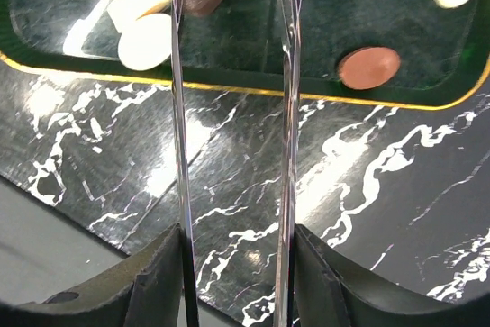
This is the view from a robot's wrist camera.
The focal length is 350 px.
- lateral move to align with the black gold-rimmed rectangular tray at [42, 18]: Left by 12.5 centimeters
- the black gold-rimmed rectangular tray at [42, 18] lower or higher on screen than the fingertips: Higher
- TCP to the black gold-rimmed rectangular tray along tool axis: 14.4 centimeters
